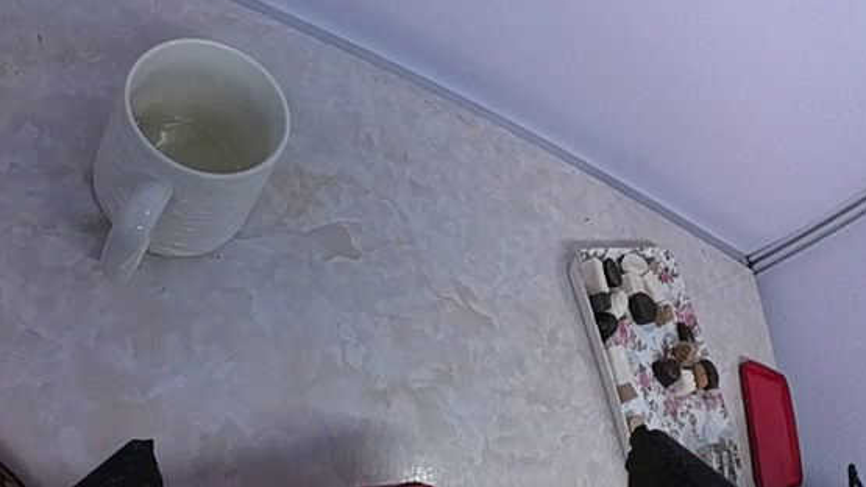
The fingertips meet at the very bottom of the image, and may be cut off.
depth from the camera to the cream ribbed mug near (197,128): 32.7 cm
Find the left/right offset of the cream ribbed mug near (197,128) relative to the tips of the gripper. left: 11.8 cm
